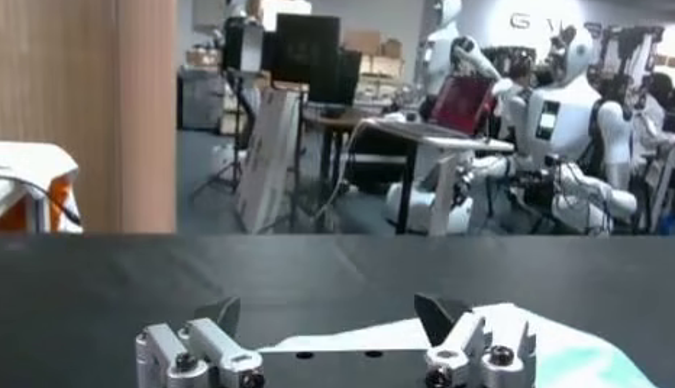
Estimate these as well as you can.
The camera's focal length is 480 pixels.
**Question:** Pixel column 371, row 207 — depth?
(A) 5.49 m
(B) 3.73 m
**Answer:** (B) 3.73 m

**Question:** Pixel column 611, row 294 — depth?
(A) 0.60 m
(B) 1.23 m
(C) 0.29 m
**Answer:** (A) 0.60 m

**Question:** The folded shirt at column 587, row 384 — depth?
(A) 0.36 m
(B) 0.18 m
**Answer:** (A) 0.36 m

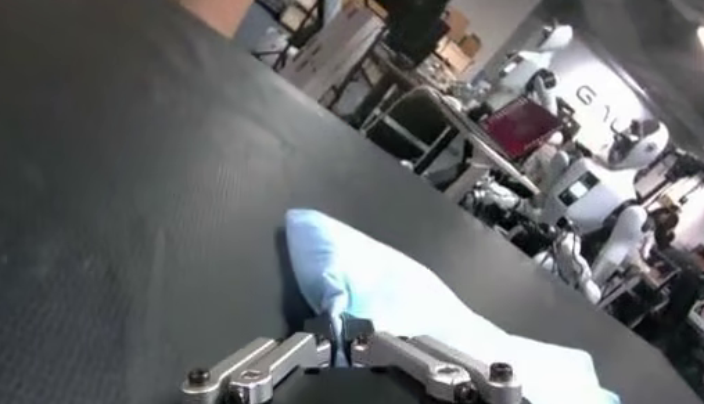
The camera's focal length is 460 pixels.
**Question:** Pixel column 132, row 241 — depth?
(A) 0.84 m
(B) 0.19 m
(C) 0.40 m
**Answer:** (B) 0.19 m

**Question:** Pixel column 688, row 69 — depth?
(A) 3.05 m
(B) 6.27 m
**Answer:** (B) 6.27 m

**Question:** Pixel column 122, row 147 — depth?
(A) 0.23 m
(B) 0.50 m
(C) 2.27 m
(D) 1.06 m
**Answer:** (A) 0.23 m

